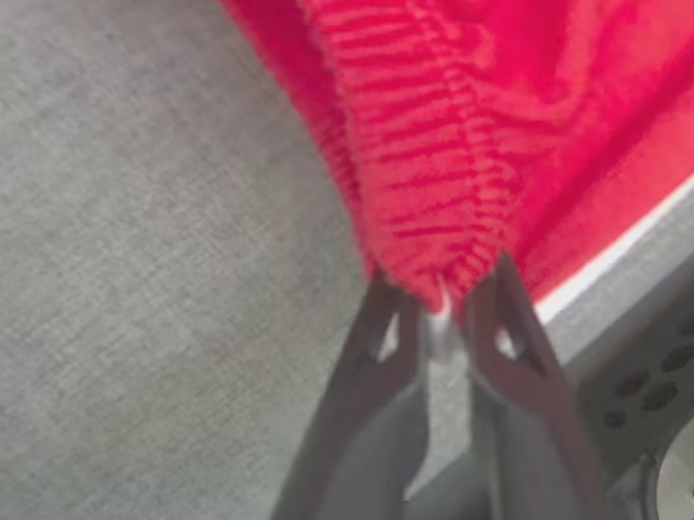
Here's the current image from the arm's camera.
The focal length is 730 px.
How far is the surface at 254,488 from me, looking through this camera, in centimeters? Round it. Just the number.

15

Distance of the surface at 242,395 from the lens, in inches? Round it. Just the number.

6

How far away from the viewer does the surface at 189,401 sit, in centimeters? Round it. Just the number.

14

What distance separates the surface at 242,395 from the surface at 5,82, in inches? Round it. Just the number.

3

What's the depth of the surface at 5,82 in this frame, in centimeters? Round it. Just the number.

13

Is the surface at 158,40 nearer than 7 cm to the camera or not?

no

